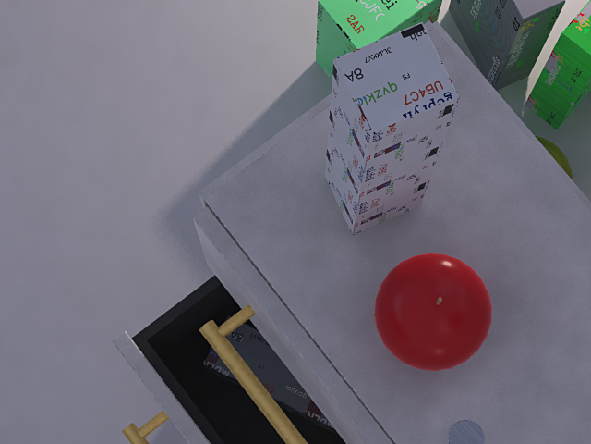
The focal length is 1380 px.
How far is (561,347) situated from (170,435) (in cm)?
54.1

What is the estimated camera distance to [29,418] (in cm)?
126.8

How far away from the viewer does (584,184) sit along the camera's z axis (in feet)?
4.33

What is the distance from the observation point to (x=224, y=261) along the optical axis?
84.2 centimetres

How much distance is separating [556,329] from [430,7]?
0.47 m

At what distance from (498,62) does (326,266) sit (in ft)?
1.68

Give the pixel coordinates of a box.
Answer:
(387, 126)

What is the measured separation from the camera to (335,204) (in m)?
0.83

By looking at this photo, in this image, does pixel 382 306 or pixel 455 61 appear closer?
pixel 382 306

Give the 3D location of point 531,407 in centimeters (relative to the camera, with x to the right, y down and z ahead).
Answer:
(13.8, 10.8, 80.4)

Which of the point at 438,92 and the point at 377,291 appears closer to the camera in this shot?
the point at 438,92

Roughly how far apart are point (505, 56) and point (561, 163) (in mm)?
109

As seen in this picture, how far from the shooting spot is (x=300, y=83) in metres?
1.34

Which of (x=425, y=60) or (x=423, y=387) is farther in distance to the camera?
(x=423, y=387)

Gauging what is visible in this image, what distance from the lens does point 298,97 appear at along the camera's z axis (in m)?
1.34

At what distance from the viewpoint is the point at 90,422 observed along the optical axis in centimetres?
126.7

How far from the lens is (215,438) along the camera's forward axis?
3.240 feet

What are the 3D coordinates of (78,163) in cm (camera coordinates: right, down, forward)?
(-20.8, -5.6, 132.4)
